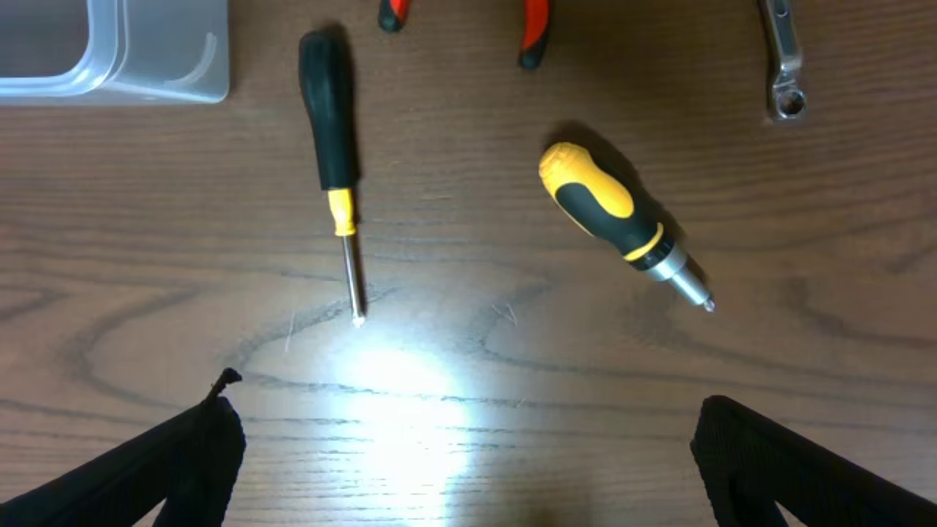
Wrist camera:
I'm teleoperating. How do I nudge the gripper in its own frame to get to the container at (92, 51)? left by 12.0 centimeters / up by 7.0 centimeters / forward by 9.3 centimeters
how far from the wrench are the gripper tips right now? ~23.7 centimeters
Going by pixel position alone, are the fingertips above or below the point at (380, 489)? above
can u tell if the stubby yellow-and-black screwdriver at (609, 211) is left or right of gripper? right
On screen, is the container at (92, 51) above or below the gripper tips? above
